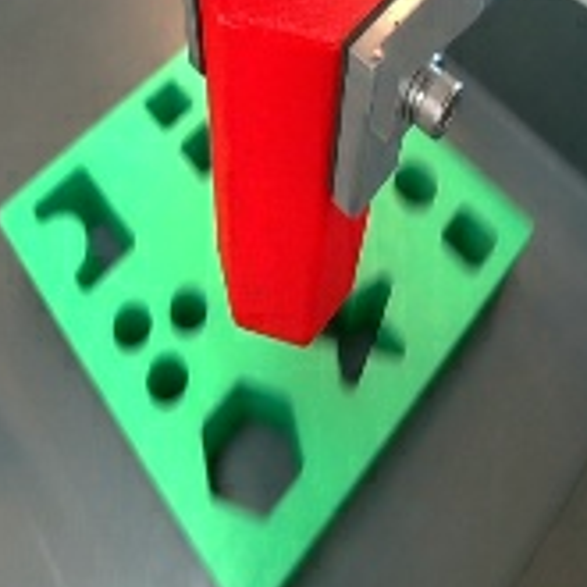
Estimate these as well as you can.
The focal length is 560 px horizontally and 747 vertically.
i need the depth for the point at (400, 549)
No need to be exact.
Roughly 315 millimeters
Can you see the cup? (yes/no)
No
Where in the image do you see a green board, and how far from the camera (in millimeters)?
(432, 289), 315 millimeters
